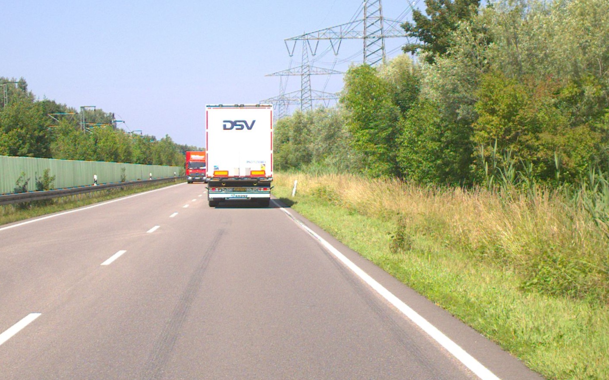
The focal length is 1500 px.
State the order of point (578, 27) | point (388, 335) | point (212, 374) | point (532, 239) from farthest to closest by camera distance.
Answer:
point (578, 27), point (532, 239), point (388, 335), point (212, 374)

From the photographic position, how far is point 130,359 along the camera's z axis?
1183 centimetres

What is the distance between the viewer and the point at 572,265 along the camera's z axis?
1929 cm

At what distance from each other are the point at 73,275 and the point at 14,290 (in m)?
2.44

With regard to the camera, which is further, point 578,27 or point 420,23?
point 578,27

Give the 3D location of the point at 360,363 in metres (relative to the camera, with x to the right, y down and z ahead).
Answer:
(0.44, 1.33, 11.61)

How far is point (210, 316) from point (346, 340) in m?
2.47

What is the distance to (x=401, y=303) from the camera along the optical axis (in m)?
16.7

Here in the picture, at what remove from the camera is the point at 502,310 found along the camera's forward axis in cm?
1503

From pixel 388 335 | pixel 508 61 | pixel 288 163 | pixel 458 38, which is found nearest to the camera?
pixel 388 335

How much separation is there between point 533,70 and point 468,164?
11.5ft

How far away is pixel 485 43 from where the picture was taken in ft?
145

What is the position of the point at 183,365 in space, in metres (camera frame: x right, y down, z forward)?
(-0.93, 1.35, 11.52)

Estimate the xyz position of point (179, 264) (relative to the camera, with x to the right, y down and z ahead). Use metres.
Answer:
(-1.93, 1.15, 23.20)

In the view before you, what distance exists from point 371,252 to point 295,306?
10275 mm

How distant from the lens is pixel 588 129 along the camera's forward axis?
39.8m

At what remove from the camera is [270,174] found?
56.2m

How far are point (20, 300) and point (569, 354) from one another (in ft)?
25.1

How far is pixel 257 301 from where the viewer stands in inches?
665

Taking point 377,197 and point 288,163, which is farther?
point 288,163

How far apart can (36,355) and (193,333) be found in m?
2.10

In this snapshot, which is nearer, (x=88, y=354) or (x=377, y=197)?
(x=88, y=354)

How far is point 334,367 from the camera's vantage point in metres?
11.4
